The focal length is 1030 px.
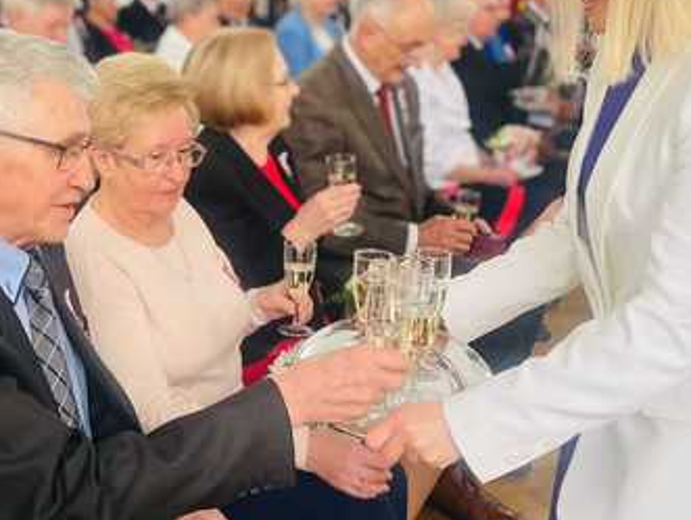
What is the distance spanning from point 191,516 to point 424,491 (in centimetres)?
92

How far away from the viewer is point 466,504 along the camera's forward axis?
10.0 ft

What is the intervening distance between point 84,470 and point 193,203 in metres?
1.40

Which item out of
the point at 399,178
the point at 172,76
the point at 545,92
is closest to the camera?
the point at 172,76

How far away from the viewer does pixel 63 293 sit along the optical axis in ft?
5.50

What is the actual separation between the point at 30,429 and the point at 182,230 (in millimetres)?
884

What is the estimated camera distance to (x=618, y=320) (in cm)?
143

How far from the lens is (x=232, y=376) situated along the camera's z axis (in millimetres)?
2179

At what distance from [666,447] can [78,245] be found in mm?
1088

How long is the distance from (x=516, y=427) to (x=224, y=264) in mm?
977

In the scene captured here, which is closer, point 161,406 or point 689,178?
point 689,178

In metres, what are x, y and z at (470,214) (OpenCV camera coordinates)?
(0.40, -0.15, 3.38)

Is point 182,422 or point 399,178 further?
point 399,178

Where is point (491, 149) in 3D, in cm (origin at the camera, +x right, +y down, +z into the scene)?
(69, -53, 498)

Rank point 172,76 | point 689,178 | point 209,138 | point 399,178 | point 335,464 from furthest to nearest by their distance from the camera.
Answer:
point 399,178
point 209,138
point 172,76
point 335,464
point 689,178

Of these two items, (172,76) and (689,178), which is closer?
(689,178)

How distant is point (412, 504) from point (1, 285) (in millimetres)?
1262

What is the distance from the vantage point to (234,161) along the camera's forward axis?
8.89 ft

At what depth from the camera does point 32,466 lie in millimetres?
1324

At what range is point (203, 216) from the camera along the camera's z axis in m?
2.68

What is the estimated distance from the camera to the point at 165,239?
209cm

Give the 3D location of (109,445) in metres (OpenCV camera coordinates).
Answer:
(-0.33, 0.26, 1.43)

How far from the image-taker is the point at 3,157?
4.76ft
